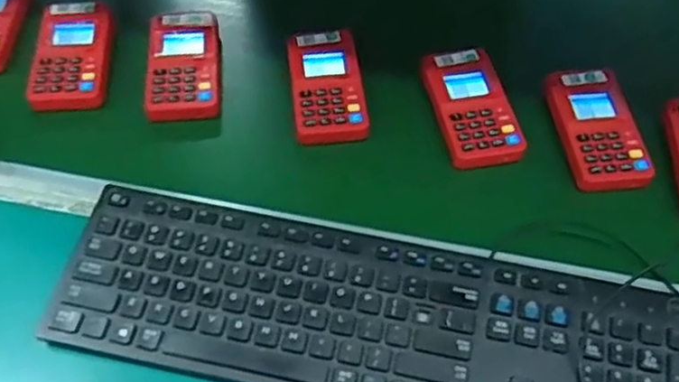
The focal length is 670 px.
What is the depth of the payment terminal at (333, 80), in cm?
60.4
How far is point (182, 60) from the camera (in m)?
0.604
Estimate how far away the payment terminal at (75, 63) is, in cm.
61.6
